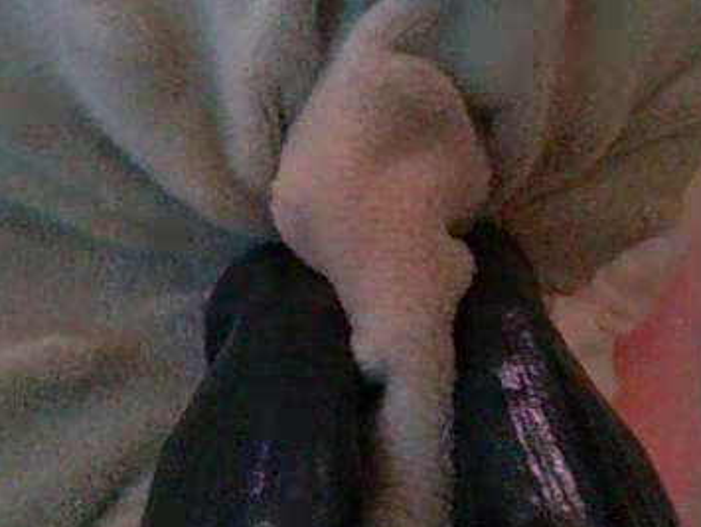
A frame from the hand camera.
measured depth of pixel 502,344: 7 centimeters
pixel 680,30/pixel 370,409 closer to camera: pixel 370,409
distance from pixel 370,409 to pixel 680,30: 6 centimeters
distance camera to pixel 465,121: 7 centimeters
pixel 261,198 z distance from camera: 8 centimeters
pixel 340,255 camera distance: 7 centimeters
